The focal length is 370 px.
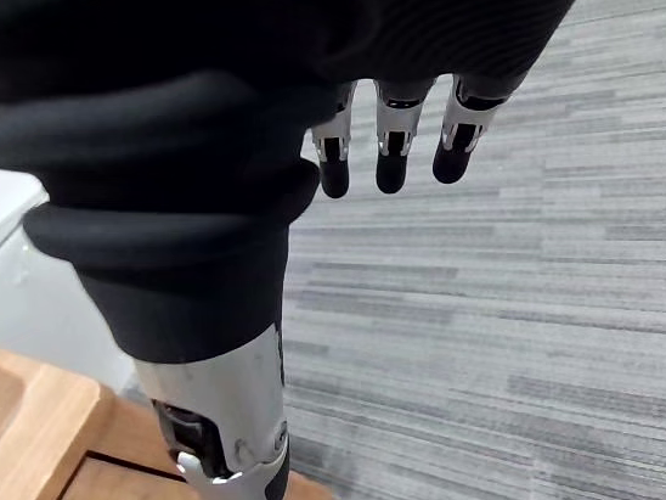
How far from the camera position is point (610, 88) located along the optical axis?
0.956 m

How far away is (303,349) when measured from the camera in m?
0.809

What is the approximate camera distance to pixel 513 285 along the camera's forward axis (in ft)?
2.389

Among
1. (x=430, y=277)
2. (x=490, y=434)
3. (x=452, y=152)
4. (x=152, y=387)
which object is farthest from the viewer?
(x=430, y=277)

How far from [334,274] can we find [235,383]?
32.98 inches

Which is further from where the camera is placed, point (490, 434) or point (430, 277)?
point (430, 277)

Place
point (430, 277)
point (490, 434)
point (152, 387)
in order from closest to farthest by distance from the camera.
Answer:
point (152, 387), point (490, 434), point (430, 277)

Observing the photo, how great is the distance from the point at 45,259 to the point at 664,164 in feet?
4.249

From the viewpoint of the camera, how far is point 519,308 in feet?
2.280

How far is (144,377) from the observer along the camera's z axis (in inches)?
3.01

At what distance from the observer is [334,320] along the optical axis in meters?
0.829

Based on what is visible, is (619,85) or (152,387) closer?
(152,387)

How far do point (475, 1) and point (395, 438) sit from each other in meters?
0.686

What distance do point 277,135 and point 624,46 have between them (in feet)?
4.659

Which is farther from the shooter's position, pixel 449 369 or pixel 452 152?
pixel 449 369

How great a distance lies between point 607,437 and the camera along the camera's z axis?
53.5 cm

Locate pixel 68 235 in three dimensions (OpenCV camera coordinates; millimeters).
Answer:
(-43, -2, 61)

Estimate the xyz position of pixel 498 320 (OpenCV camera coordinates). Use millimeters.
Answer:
(322, 137, 698)

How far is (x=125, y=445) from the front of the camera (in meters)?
0.281

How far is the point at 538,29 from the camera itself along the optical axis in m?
0.068

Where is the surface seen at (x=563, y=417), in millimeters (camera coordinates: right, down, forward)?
(369, 269, 567)

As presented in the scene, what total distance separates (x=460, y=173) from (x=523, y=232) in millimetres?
710

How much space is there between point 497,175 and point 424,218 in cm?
21.0
